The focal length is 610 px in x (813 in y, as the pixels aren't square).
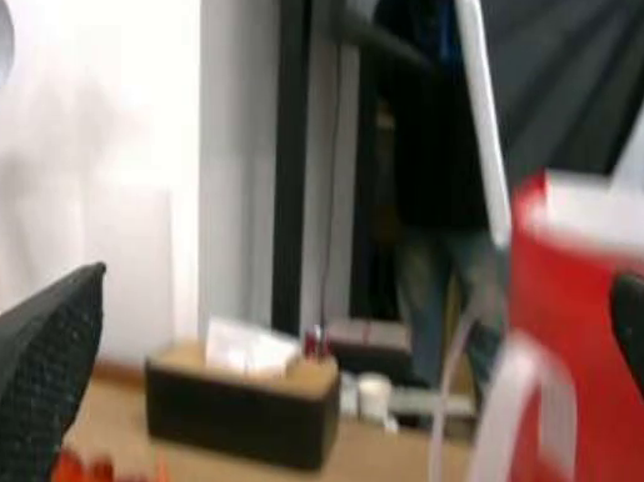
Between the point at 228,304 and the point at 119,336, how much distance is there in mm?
181

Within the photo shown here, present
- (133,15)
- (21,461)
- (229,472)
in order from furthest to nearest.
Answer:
(133,15), (229,472), (21,461)

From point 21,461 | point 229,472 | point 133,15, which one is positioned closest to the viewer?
point 21,461

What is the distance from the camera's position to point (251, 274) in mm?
1093

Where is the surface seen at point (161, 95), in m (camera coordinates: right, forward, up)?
(-0.241, 0.906, 0.163)

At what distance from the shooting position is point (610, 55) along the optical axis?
0.984 meters

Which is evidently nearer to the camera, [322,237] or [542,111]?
[542,111]

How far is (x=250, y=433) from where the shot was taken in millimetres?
717

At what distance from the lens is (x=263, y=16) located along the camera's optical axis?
104.8 cm

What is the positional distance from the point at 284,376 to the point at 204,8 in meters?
0.426

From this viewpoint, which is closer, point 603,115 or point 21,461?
point 21,461

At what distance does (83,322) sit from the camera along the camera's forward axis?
11.0 centimetres

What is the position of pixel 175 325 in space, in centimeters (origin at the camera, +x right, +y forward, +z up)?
(-22.8, 93.6, -9.9)

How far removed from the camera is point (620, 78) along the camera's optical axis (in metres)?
1.001

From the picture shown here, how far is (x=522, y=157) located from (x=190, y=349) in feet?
1.877

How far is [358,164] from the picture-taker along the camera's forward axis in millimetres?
1452

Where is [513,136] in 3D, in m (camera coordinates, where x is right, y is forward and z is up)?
(0.307, 0.991, 0.125)

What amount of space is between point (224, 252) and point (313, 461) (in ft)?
1.253

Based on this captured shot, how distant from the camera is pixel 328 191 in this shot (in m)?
1.347

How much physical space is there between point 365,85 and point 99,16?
0.678 meters

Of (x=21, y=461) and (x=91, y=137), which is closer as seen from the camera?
(x=21, y=461)

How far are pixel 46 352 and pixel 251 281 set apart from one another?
1003 mm

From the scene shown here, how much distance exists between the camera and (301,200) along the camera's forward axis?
993 mm
